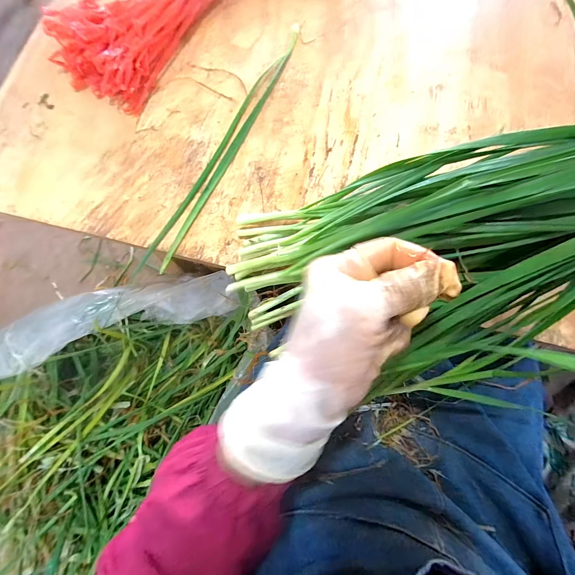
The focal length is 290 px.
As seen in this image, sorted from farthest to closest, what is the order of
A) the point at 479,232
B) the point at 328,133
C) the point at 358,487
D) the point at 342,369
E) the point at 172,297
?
the point at 172,297 > the point at 328,133 > the point at 358,487 > the point at 479,232 > the point at 342,369

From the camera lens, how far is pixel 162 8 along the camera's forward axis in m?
0.322

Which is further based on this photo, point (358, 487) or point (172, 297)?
point (172, 297)

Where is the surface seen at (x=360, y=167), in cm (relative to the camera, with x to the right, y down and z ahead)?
(7.8, -12.7, 31.1)

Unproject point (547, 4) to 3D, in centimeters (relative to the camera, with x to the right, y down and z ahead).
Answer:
(31.9, -34.6, 35.4)

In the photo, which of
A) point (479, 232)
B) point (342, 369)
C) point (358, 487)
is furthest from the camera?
point (358, 487)

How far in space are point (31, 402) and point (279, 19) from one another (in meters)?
0.642

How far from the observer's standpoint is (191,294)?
1.355 feet

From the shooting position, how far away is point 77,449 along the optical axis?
0.431 m

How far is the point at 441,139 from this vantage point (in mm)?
316

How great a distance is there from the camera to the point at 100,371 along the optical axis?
1.708 ft

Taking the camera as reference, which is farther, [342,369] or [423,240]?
[423,240]

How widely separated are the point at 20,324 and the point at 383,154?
499mm

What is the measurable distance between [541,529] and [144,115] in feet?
1.919

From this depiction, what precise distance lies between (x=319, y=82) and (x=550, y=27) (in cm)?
29.3

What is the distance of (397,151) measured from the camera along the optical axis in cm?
31.5

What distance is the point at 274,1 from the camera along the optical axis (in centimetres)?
35.7

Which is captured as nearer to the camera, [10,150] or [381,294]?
[381,294]

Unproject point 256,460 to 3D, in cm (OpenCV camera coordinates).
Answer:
(-1.7, 9.5, 16.0)

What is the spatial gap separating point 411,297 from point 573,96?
0.384 metres

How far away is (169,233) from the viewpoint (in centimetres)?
29.7

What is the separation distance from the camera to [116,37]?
30.7cm

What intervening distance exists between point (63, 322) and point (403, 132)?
46.6cm
